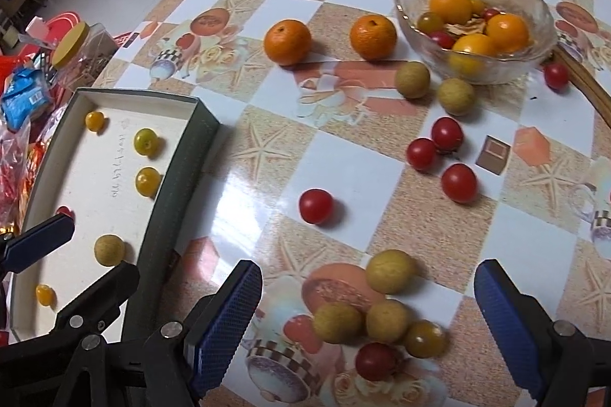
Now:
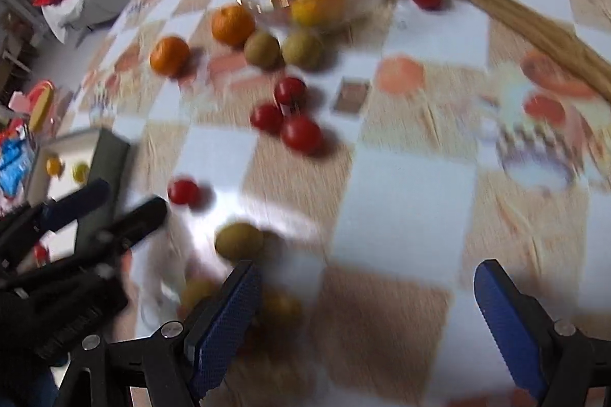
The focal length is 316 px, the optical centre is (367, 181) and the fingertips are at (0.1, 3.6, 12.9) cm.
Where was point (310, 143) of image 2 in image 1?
[468, 192]
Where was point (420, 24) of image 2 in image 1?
[547, 101]
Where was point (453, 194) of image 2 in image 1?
[560, 255]
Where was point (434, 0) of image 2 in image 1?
[560, 83]
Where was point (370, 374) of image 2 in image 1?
[481, 391]
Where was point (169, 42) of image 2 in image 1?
[296, 28]
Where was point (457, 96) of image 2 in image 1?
[571, 177]
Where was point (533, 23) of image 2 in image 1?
out of view
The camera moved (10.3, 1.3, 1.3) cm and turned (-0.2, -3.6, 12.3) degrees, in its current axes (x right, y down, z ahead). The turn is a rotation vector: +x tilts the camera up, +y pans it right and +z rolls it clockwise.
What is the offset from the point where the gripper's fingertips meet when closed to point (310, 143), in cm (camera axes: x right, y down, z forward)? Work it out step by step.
In image 1: (468, 192)
Lens distortion: small
Corrected for the turn = (468, 192) rotated by (0.2, 3.6, -12.3) degrees = (490, 167)
Parallax in x = 490 - 310 = 180 px
Pixels from centre = 490 - 367 = 123 px
Depth = (focal length * move right - pixels from centre * move ahead) / parallax = (316 * 10.3 - 123 * 1.3) / 180 = (3254.8 - 159.9) / 180 = 3094.9 / 180 = 17.2 cm
Right of the camera = (x - centre x) * depth / focal length = (310 - 367) * 17.2 / 316 = -3.1 cm
Down from the camera = (y - centre y) * depth / focal length = (143 - 181) * 17.2 / 316 = -2.1 cm
Offset = (right, down, depth) - fingertips = (-3.1, -2.1, 17.2) - (0.1, 3.6, 12.9) = (-3.2, -5.7, 4.3) cm
Between the fingers? no
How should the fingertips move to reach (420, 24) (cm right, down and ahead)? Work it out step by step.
In image 1: (547, 101)
Lens distortion: too large to triangulate
Estimated depth ≈ 19.2 cm
Right of the camera ≈ 3.6 cm
Down from the camera ≈ -10.6 cm
Offset = (right, down, depth) - fingertips = (3.6, -10.6, 19.2) - (0.1, 3.6, 12.9) = (3.5, -14.2, 6.3) cm
Between the fingers? no
